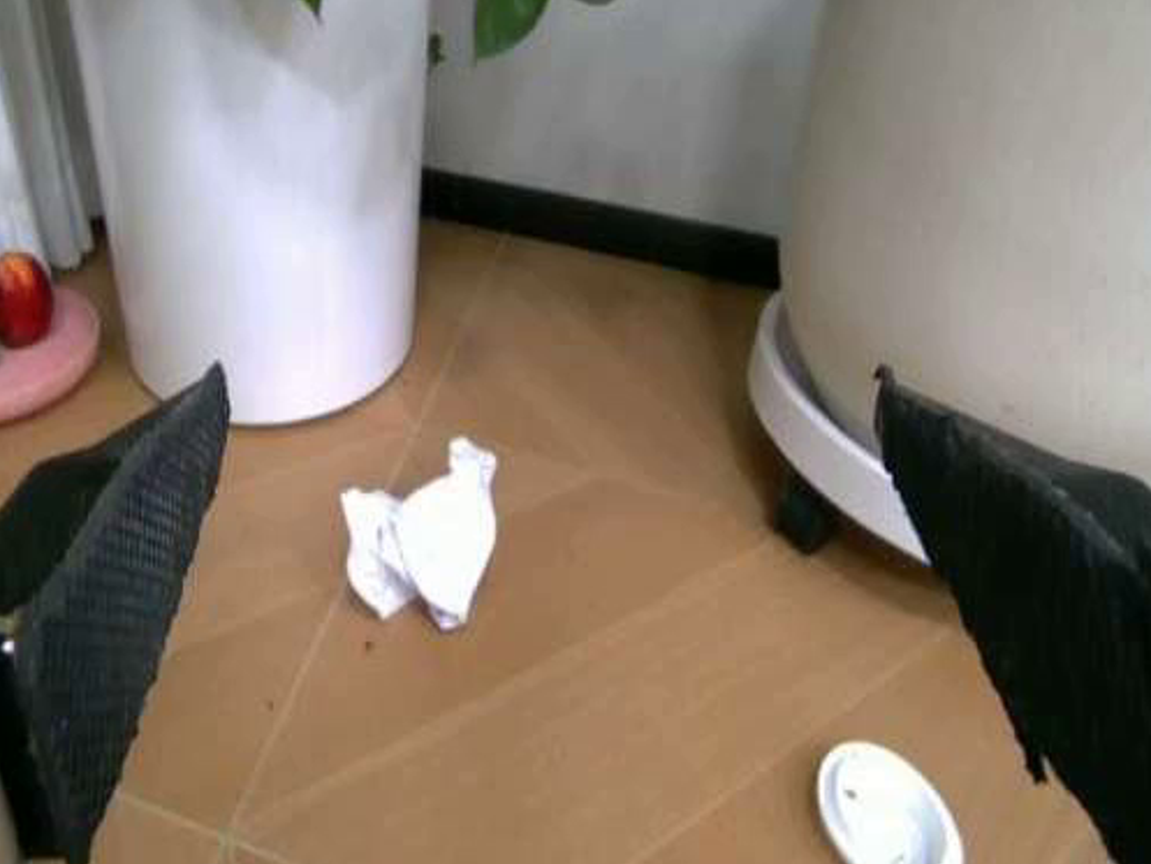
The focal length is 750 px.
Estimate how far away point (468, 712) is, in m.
0.58
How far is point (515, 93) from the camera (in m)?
1.12
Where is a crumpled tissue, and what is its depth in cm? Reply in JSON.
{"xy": [424, 550], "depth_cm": 61.7}
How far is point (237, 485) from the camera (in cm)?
74.3
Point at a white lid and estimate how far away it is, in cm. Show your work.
Pixel: (885, 814)
Edge pixels: (820, 814), (948, 814)
Apparent span = 948 - 820 = 128 px
Actual span ~ 9.1 cm
Distance from the camera = focal length * actual span / apparent span = 750 * 9.1 / 128 = 53.3 cm
